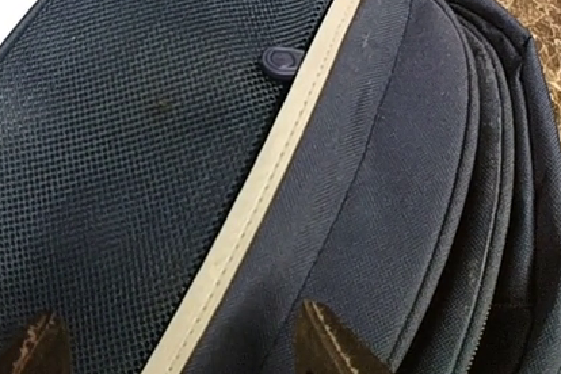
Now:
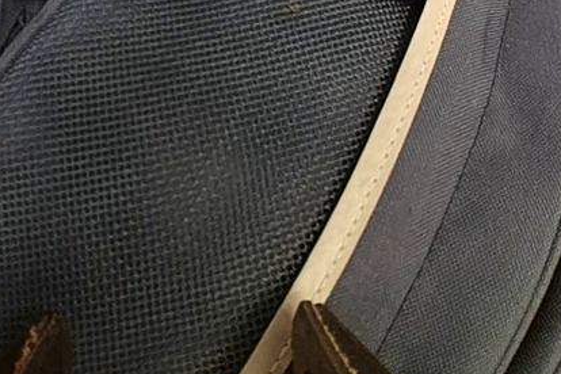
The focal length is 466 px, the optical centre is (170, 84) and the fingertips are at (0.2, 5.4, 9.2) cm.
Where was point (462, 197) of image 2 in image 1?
[319, 272]
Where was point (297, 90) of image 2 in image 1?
[164, 176]
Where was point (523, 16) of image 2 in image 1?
[404, 84]
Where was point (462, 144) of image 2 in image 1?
[323, 220]
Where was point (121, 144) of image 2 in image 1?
[13, 230]
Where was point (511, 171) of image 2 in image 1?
[370, 246]
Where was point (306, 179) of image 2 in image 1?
[171, 255]
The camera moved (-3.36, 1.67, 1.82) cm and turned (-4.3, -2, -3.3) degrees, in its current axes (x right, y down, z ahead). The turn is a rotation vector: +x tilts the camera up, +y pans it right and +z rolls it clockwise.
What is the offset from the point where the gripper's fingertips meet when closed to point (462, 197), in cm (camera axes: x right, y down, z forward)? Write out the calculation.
Same point in image 1: (319, 272)
Lens distortion: too large to triangulate
Estimated depth ≈ 10.5 cm
Right of the camera ≈ 7.8 cm
Down from the camera ≈ 3.0 cm
Offset = (right, down, depth) - fingertips = (7.8, 3.0, 10.5) - (0.2, 5.4, 9.2) = (7.6, -2.4, 1.3) cm
Is that point where the fingertips would close? no
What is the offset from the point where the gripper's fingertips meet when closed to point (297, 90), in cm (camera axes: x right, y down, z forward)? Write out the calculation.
Same point in image 1: (164, 176)
Lens distortion: small
Without the rotation = (164, 176) rotated by (4.3, 2, 3.3) degrees = (176, 140)
Disparity in x = 176 - 297 = -121 px
Pixels from centre = 176 - 170 = 6 px
Depth = (focal length × move right - pixels from centre × move ahead) / disparity = (466 × (-3.36) - 6 × 1.82) / (-121) = (-1565.76 - 10.92) / (-121) = -1576.68 / (-121) = 13.0 cm
Right of the camera = (x - centre x) × depth / focal length = (297 - 170) × 13.0 / 466 = 3.5 cm
Down from the camera = (y - centre y) × depth / focal length = (90 - 84) × 13.0 / 466 = 0.2 cm
Offset = (right, down, depth) - fingertips = (3.5, 0.2, 13.0) - (0.2, 5.4, 9.2) = (3.3, -5.2, 3.8) cm
Is that point where the fingertips would close? no
